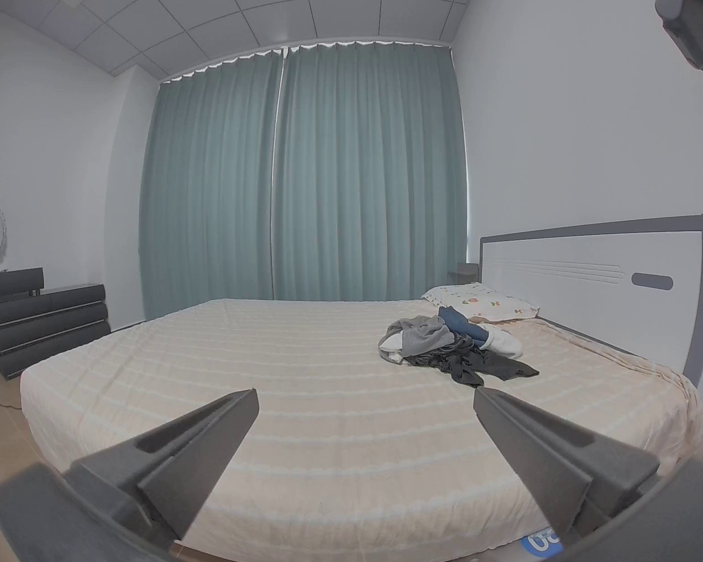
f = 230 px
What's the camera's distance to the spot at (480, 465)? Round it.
1 ft.
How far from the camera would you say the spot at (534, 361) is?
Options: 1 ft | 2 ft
2 ft
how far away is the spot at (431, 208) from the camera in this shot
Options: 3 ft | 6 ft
6 ft
